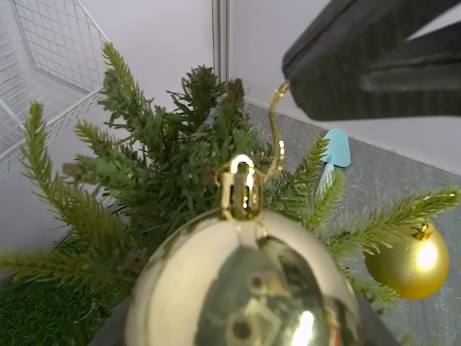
Q1. If arms enter from the left and right edges of the photo and the nearer arm always does the grasp, should the left arm take the gold bauble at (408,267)?
A1. No.

Q2. If this photo were mirrored left-to-right, would the gold bauble appear on the right or left of the smooth gold ornament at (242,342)?
A2. Left.

